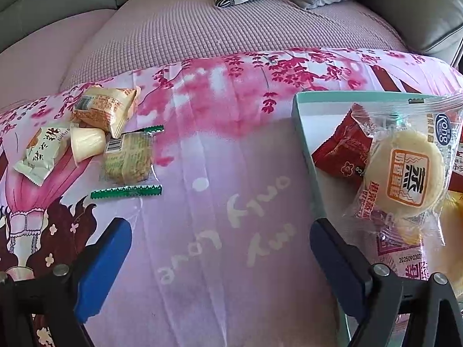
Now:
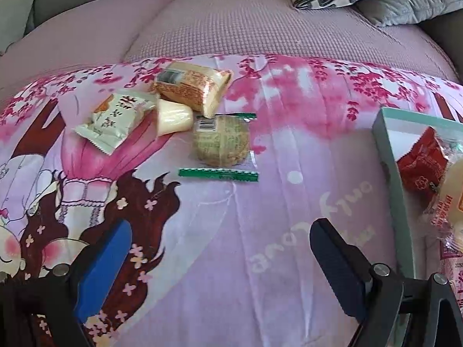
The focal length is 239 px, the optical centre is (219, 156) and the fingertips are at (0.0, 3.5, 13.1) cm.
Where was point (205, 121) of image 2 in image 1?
[113, 142]
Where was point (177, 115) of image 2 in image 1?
[89, 141]
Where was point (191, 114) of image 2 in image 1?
[103, 136]
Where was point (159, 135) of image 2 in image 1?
[77, 161]
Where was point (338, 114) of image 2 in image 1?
[252, 109]
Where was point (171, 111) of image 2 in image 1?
[83, 138]
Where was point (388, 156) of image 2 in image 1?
[304, 145]
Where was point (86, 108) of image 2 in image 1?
[24, 144]
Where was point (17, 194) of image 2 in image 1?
out of view
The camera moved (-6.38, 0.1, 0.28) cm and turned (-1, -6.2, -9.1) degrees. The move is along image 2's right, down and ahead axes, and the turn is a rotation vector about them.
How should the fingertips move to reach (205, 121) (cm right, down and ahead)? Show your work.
In image 1: (113, 142)
Lens distortion: too large to triangulate
Depth ≈ 22.8 cm
Right of the camera = (x - centre x) × depth / focal length = (205 - 219) × 22.8 / 239 = -1.3 cm
Down from the camera = (y - centre y) × depth / focal length = (121 - 156) × 22.8 / 239 = -3.3 cm
Offset = (right, down, depth) - fingertips = (-1.3, -3.3, 22.8) - (0.0, 3.5, 13.1) = (-1.3, -6.8, 9.7) cm
Between the fingers? no
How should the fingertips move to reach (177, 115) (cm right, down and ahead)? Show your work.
In image 1: (89, 141)
Lens distortion: too large to triangulate
Depth ≈ 23.1 cm
Right of the camera = (x - centre x) × depth / focal length = (177 - 219) × 23.1 / 239 = -4.1 cm
Down from the camera = (y - centre y) × depth / focal length = (115 - 156) × 23.1 / 239 = -4.0 cm
Offset = (right, down, depth) - fingertips = (-4.1, -4.0, 23.1) - (0.0, 3.5, 13.1) = (-4.1, -7.5, 10.0) cm
Between the fingers? no
